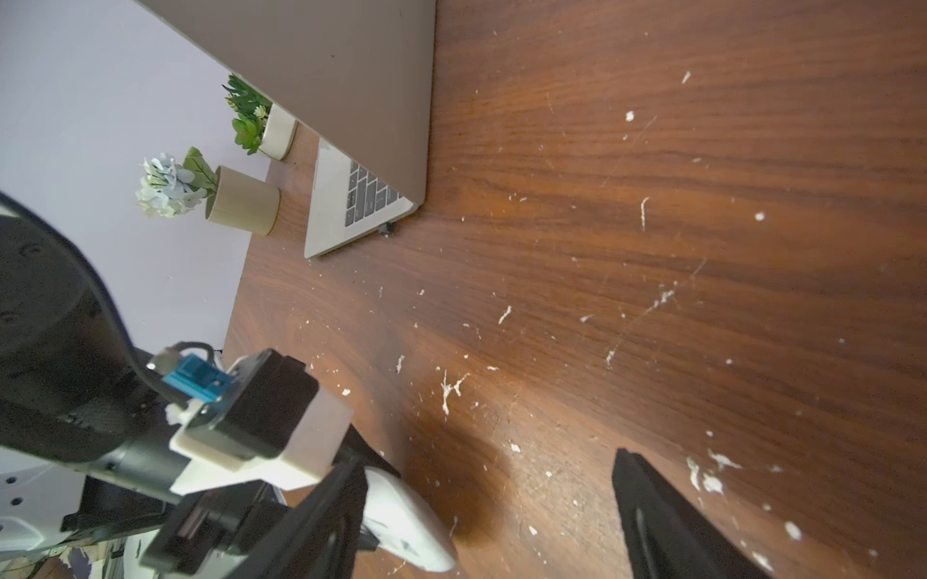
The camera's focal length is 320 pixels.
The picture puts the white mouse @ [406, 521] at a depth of 0.170 metres.
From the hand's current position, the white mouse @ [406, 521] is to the left.
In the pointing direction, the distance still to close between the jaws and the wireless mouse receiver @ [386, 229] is 0.223 metres.
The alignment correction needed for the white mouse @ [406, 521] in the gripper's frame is 0.039 metres to the left and 0.088 metres down.
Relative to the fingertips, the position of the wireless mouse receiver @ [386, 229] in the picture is higher.
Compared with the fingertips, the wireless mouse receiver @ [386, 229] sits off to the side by 0.085 metres to the left.
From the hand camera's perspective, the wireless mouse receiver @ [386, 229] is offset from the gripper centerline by 0.004 metres up.
